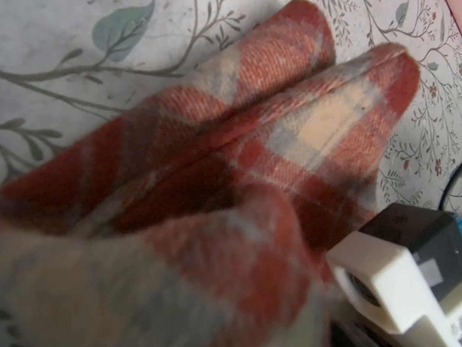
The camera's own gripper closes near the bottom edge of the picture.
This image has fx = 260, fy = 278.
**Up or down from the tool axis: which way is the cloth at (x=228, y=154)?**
Up

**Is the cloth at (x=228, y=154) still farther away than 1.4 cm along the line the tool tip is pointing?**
Yes

